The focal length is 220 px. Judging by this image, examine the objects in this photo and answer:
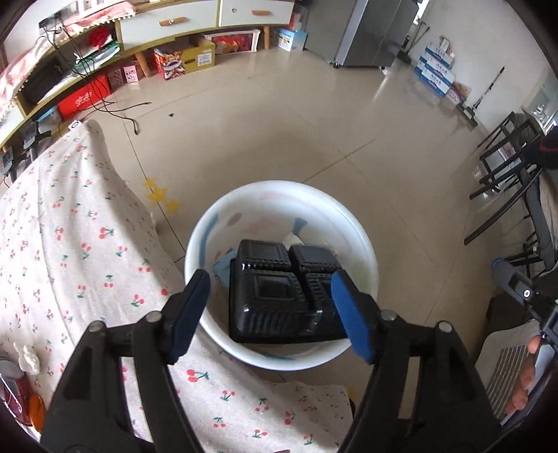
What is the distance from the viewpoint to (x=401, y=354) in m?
0.050

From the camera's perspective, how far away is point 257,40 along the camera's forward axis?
96.0cm

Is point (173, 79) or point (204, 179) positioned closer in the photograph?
point (204, 179)

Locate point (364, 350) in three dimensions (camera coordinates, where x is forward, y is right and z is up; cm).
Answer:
(6.3, 3.5, -4.9)

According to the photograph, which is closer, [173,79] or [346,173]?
[346,173]

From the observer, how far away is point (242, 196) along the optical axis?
8.58 inches

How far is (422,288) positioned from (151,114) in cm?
114.4

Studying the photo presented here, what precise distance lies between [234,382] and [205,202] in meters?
0.469

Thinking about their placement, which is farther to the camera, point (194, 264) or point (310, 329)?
point (194, 264)

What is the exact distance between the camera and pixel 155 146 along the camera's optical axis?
1.962 ft

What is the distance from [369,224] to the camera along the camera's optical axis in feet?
1.966

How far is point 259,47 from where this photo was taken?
3.386 feet

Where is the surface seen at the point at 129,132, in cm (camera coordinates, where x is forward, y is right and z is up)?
(60.8, -50.6, 31.2)

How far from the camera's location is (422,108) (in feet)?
3.810

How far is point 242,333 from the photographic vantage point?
0.144 meters

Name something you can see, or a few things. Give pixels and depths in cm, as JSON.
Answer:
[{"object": "bin", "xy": [363, 240], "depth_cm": 21.6}]

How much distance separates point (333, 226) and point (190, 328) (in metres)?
0.205

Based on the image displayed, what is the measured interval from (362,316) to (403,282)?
60.9cm
